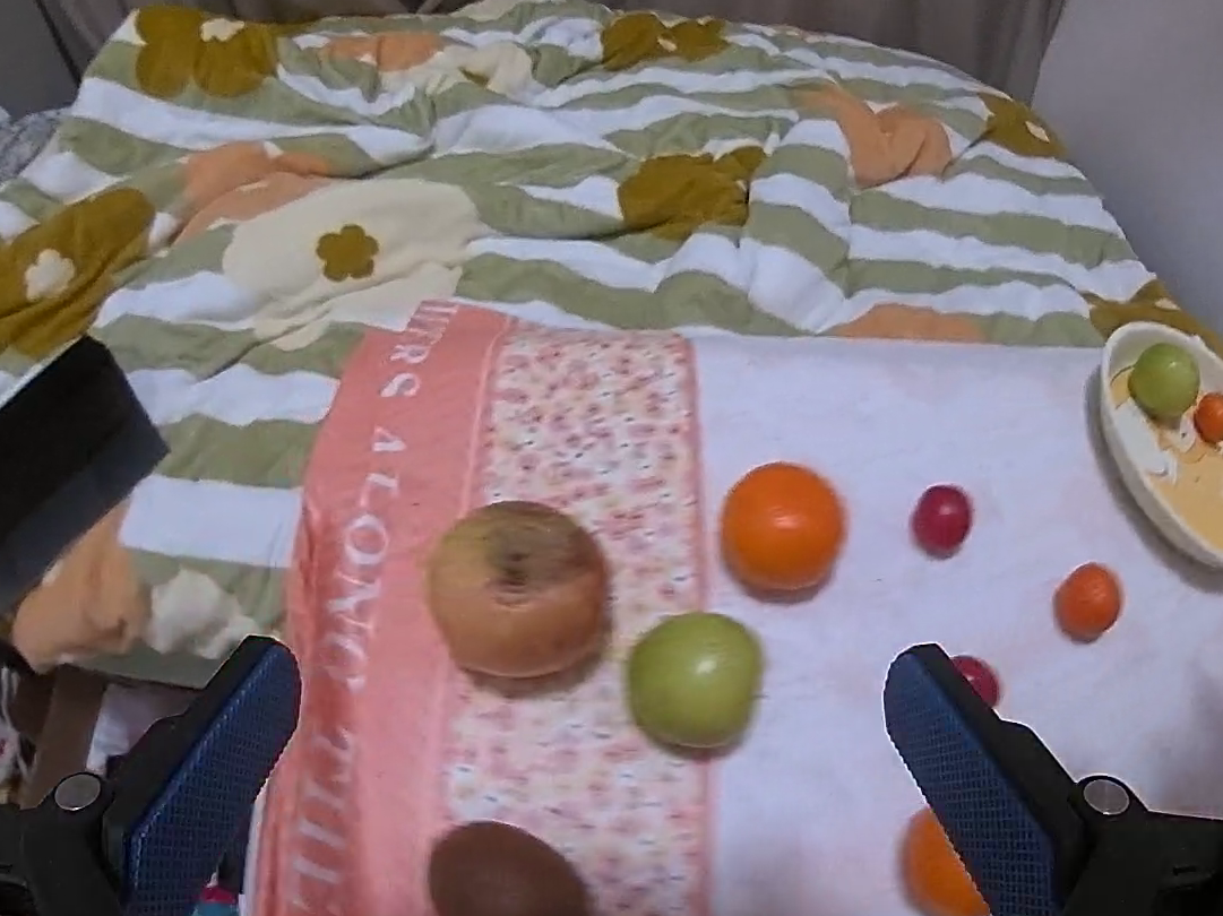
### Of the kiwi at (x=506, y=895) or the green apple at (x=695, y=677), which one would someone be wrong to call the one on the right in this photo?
The kiwi.

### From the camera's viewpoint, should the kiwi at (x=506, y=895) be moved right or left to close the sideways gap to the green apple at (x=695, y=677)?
Right.

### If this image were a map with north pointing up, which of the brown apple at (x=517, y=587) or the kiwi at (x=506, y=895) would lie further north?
The brown apple.

